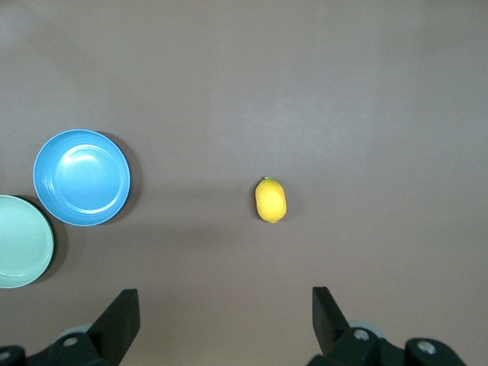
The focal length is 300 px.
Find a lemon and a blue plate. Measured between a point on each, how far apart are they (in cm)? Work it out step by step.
Lemon: at (270, 194), depth ≈ 56.6 cm
Blue plate: at (81, 174), depth ≈ 60.7 cm
Offset across the image ≈ 38.8 cm
Depth offset = 60.7 − 56.6 = 4.1 cm
Distance = √(offset across the image² + depth offset²) = √(38.8² + 4.1²) = 39.0 cm
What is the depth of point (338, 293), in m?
0.636
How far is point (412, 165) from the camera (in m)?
0.607
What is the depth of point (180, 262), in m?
0.633
